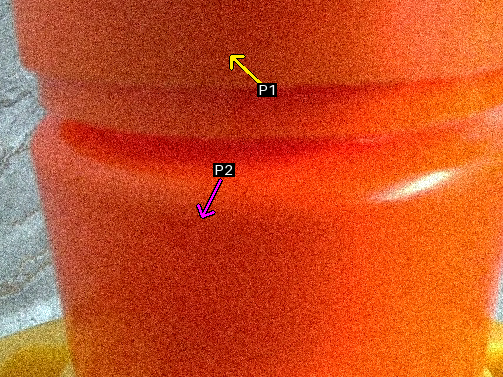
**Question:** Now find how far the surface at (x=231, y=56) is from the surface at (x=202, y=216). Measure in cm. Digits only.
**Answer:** 1.6

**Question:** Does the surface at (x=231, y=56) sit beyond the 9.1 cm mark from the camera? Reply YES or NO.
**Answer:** NO

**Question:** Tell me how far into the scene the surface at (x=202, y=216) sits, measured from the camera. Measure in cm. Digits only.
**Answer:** 4.8

